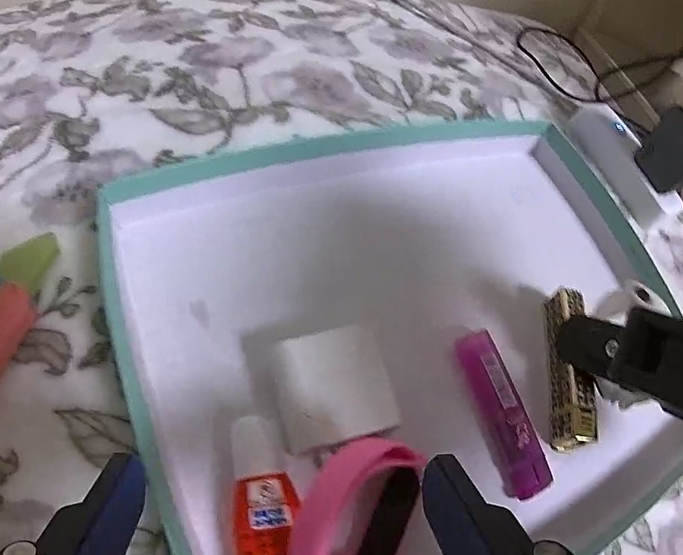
### please estimate depth for the white block at (x=332, y=389)
[A] 85 mm
[B] 162 mm
[B] 162 mm

### The orange bottle at (x=268, y=540) or the teal-rimmed white tray at (x=592, y=200): which one is nearer the camera?
[A] the orange bottle
[B] the teal-rimmed white tray
[A] the orange bottle

### the pink watch at (x=359, y=525) or the spot at pixel (x=337, y=67) nearer to camera
[A] the pink watch at (x=359, y=525)
[B] the spot at pixel (x=337, y=67)
[A] the pink watch at (x=359, y=525)

### Give the depth of the spot at pixel (x=526, y=507) relative to the camera.
[A] 299 mm
[B] 178 mm
[B] 178 mm

### Estimate the distance from the camera to the spot at pixel (x=531, y=461).
[A] 84 mm
[B] 179 mm
[C] 40 mm
[B] 179 mm

